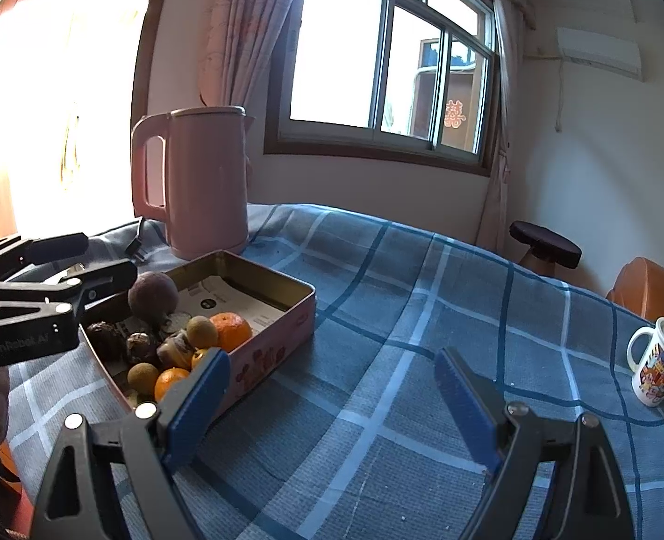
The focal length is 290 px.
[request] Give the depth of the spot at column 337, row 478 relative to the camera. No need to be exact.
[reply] 151 mm
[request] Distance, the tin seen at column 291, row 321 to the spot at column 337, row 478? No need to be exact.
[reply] 135 mm
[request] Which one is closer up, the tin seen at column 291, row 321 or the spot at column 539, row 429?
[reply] the spot at column 539, row 429
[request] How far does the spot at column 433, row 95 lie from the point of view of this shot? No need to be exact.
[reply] 1550 mm
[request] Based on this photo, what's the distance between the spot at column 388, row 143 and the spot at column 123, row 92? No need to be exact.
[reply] 1352 mm
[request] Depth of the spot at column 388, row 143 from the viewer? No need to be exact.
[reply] 1484 mm
